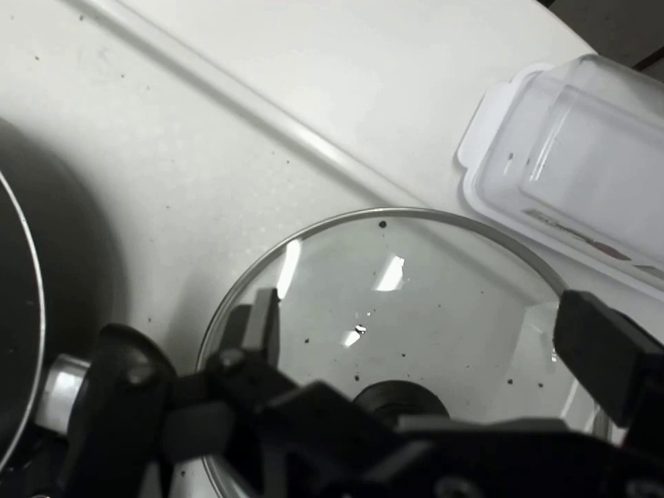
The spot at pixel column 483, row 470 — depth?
8.5cm
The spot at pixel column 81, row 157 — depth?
33.4cm
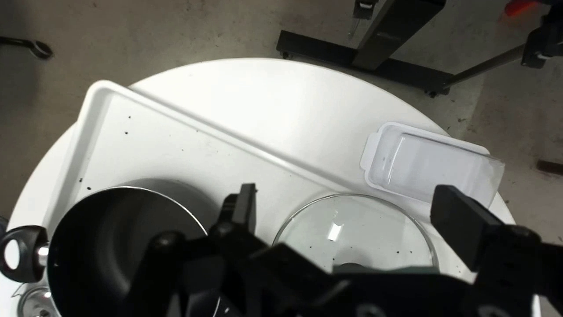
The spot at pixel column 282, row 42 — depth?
115.8cm
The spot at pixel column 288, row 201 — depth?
51.3cm
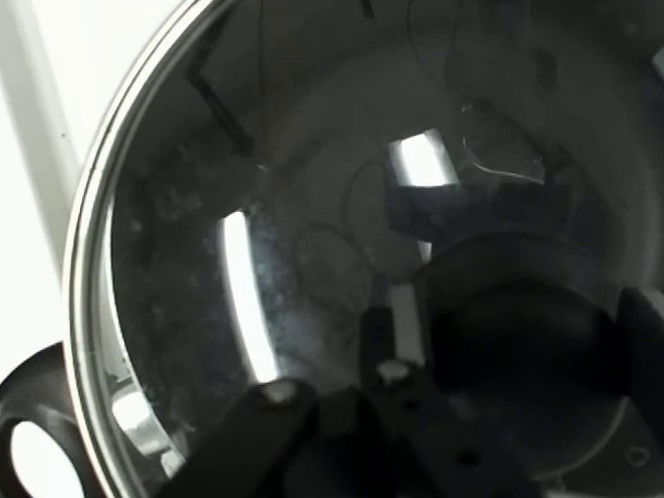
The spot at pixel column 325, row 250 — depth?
22.1cm
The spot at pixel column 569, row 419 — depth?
15.8cm
